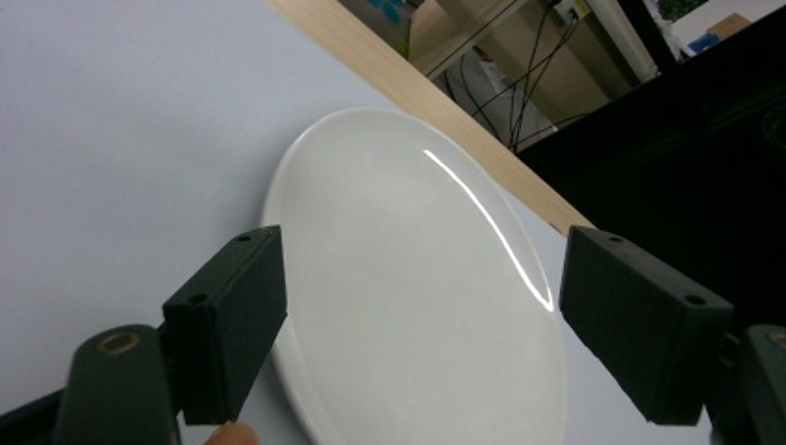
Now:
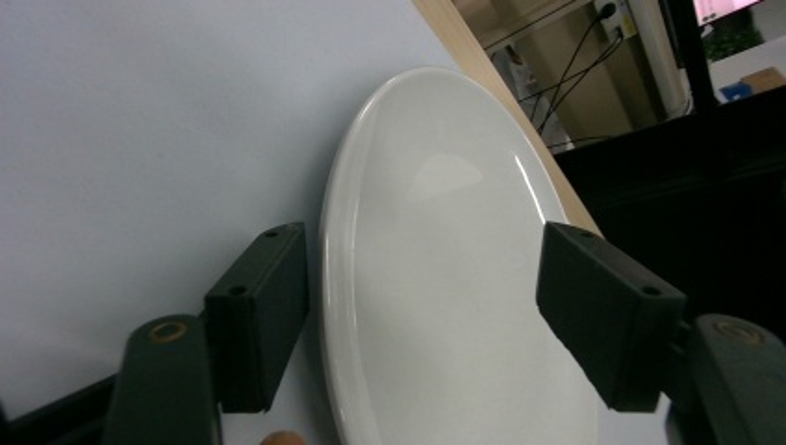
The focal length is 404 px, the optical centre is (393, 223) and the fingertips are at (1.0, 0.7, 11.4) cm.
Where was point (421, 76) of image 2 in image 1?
[349, 116]
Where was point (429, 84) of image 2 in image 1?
[355, 116]
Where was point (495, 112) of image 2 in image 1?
[432, 138]
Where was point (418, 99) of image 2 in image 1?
[346, 131]
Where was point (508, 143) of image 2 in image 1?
[450, 166]
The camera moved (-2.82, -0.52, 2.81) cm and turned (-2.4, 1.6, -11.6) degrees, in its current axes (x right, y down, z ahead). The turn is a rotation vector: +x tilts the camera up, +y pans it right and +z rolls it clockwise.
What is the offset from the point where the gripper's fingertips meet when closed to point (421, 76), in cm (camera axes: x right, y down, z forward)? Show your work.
In image 1: (349, 116)
Lens distortion: small
Corrected for the turn = (349, 116) rotated by (2.4, -1.6, 11.6) degrees = (362, 90)
Disparity in x = 362 - 421 = -59 px
Pixels from centre = 362 - 393 = -31 px
Depth = (focal length * move right - pixels from centre * move ahead) / disparity = (404 * (-2.82) - (-31) * 2.81) / (-59) = (-1139.28 - (-87.11)) / (-59) = -1052.17 / (-59) = 17.8 cm
Right of the camera = (x - centre x) * depth / focal length = (421 - 393) * 17.8 / 404 = 1.2 cm
Down from the camera = (y - centre y) * depth / focal length = (76 - 223) * 17.8 / 404 = -6.5 cm
From the fingertips = (right, down, depth) - fingertips = (1.2, -6.5, 17.8) - (1.0, 0.7, 11.4) = (0.2, -7.2, 6.4) cm
Between the fingers? no
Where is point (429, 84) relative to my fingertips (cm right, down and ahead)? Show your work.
In image 1: (355, 116)
Lens distortion: small
Corrected for the turn = (355, 116) rotated by (2.4, -1.6, 11.6) degrees = (367, 91)
Disparity in x = 367 - 429 = -62 px
Pixels from centre = 367 - 393 = -26 px
Depth = (focal length * move right - pixels from centre * move ahead) / disparity = (404 * (-2.82) - (-26) * 2.81) / (-62) = (-1139.28 - (-73.06)) / (-62) = -1066.22 / (-62) = 17.2 cm
Right of the camera = (x - centre x) * depth / focal length = (429 - 393) * 17.2 / 404 = 1.5 cm
Down from the camera = (y - centre y) * depth / focal length = (84 - 223) * 17.2 / 404 = -5.9 cm
From the fingertips = (right, down, depth) - fingertips = (1.5, -5.9, 17.2) - (1.0, 0.7, 11.4) = (0.5, -6.6, 5.8) cm
Between the fingers? no
